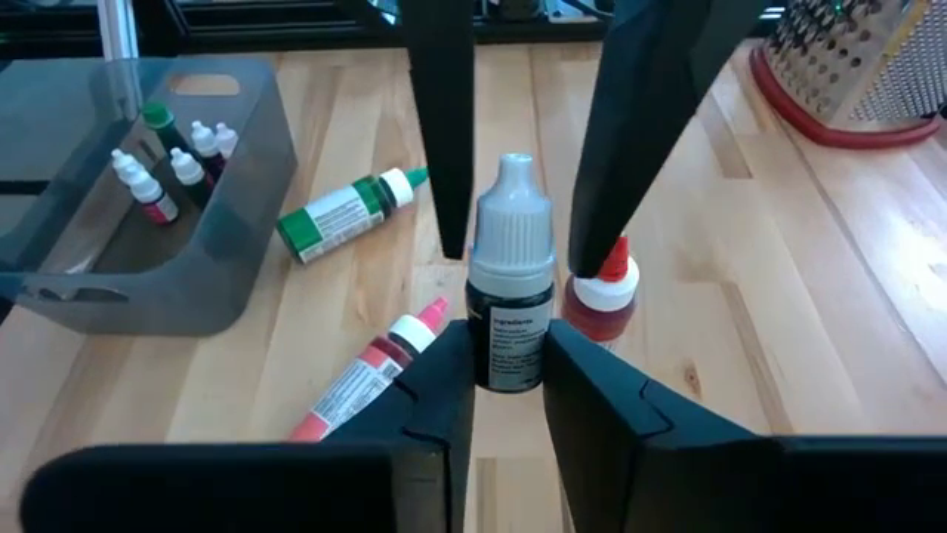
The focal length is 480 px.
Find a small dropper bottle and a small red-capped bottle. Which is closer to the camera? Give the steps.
Small dropper bottle: at (514, 252), depth ≈ 9.0 cm
Small red-capped bottle: at (600, 296), depth ≈ 21.3 cm
Compare the depths: 9.0 < 21.3
Closer to the camera: small dropper bottle
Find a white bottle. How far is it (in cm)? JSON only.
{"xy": [159, 206], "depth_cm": 35.2}
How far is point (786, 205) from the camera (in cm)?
35.9
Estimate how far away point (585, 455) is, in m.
0.08
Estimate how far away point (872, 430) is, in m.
0.26
